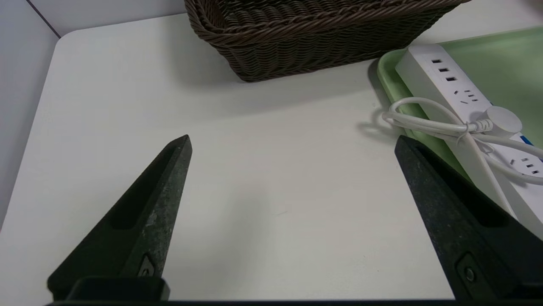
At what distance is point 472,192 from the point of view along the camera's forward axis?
0.084 metres

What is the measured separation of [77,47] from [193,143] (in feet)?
0.848

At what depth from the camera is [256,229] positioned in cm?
25.8

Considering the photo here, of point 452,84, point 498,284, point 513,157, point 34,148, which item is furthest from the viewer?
point 34,148

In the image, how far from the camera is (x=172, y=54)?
37.9 centimetres

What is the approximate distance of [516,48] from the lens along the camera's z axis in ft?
1.134

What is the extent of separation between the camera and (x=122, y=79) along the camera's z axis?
362mm

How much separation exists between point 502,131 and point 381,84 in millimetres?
134

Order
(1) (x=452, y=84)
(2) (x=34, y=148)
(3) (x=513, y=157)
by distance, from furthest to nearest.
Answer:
1. (2) (x=34, y=148)
2. (1) (x=452, y=84)
3. (3) (x=513, y=157)

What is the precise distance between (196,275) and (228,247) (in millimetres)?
36

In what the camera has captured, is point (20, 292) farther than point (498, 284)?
Yes

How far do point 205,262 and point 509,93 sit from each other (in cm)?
38.2

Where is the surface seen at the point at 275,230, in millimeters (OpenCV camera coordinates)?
(7, 75, 257)

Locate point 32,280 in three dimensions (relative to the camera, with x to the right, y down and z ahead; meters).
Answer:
(-0.216, 0.118, 0.248)

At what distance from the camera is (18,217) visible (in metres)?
0.277

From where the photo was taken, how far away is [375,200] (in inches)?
10.43

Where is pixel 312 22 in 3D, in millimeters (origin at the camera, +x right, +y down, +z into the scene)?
(39, -115, 245)

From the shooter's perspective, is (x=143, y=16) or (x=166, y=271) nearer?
(x=166, y=271)

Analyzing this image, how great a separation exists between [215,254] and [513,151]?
282 millimetres

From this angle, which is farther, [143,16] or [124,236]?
[143,16]

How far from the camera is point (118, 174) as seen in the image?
0.294 metres

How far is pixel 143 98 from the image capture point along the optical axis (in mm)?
344

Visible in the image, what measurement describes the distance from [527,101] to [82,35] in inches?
23.45
